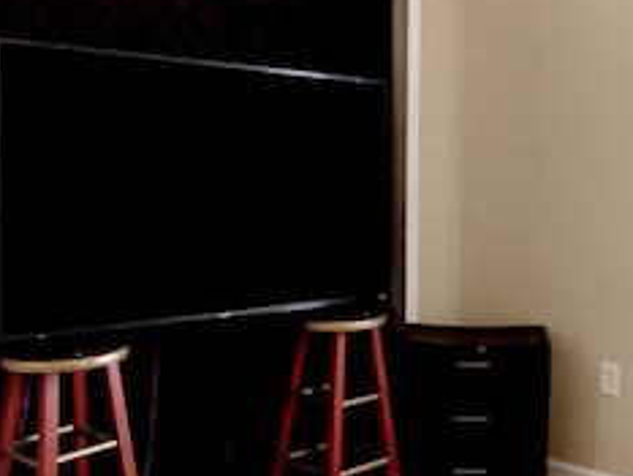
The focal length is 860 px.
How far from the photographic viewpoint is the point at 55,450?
7.75 feet

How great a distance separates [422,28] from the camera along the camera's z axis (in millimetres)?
3613

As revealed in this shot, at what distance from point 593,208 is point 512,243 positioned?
432mm

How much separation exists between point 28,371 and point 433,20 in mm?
2166

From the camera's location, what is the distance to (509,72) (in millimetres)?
3547

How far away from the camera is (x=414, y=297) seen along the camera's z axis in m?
3.66

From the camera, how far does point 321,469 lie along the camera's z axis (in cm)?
313

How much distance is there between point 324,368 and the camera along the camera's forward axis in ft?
11.2

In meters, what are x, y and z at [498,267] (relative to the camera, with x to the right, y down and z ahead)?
(0.79, 0.13, 3.65)

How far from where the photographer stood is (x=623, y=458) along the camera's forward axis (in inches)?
127

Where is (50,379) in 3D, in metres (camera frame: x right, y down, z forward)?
(-0.66, 0.35, 2.40)

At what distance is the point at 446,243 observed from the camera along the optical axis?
378 centimetres

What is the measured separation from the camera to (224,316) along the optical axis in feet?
9.22

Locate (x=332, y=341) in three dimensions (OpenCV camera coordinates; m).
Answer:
(0.07, 0.34, 2.96)
